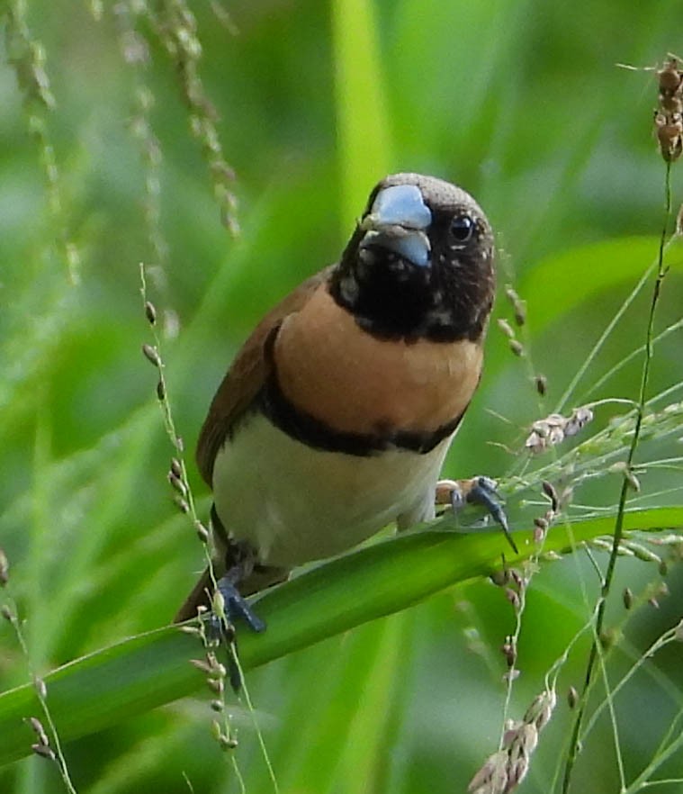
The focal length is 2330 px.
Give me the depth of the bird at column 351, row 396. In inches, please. 15.9 inches.
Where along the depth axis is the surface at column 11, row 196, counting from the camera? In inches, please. 21.8 inches.
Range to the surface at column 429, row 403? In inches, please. 16.0 inches.
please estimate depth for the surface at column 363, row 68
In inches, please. 17.6 inches.
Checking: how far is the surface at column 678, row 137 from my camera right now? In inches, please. 11.9 inches.
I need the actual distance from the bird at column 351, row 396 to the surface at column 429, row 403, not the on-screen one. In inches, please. 0.5 inches.
